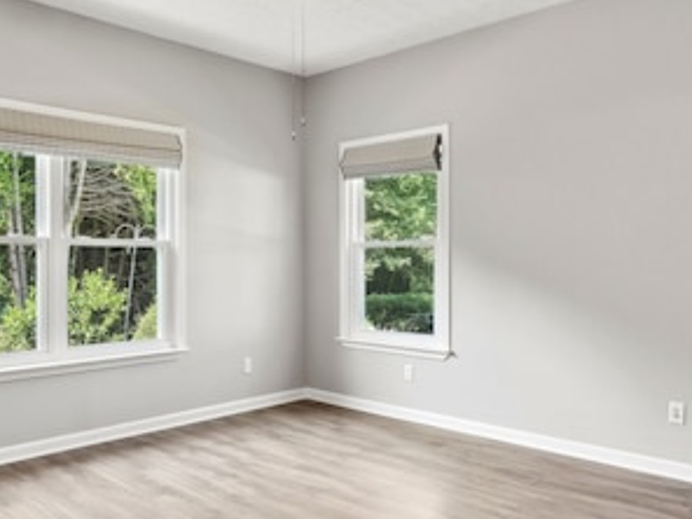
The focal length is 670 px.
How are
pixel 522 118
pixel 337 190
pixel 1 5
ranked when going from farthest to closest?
pixel 337 190
pixel 522 118
pixel 1 5

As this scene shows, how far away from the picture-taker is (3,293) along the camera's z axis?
3853mm

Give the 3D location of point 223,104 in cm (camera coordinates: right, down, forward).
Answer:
(-96, -118, 505)

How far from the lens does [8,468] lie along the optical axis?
3.63 m

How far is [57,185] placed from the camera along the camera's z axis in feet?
13.3

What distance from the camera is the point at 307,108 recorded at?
572 centimetres

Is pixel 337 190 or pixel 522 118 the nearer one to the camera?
pixel 522 118

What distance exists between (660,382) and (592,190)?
116 cm

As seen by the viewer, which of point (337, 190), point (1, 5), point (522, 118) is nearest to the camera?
point (1, 5)

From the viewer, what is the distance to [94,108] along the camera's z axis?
4214mm

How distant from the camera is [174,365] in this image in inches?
184

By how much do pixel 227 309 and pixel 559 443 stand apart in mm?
2467

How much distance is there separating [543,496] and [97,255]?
10.0 ft

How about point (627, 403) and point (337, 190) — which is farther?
point (337, 190)

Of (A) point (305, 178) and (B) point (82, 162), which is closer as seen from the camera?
(B) point (82, 162)

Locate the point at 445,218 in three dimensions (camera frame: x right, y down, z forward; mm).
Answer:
(673, -284, 4826)

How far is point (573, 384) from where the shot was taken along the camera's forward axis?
4.21m

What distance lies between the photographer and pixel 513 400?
4.46 m

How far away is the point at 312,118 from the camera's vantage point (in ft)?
18.6

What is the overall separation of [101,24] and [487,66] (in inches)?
101

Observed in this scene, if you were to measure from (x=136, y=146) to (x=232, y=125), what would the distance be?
0.96 m

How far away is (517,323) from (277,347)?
6.48ft

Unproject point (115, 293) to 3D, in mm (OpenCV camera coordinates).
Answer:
(-1601, 236, 4462)
